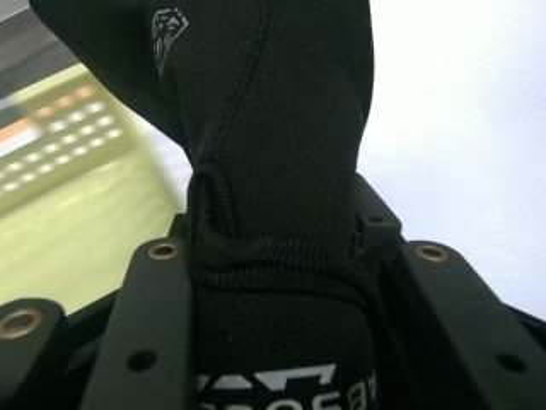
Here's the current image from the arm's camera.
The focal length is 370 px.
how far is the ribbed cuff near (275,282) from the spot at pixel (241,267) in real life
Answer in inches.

~0.3 in

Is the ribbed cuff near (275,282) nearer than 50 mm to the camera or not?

no

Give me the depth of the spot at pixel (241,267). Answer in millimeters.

~70 mm

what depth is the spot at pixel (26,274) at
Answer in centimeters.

~26.5 cm

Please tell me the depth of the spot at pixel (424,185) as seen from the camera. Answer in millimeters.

~285 mm

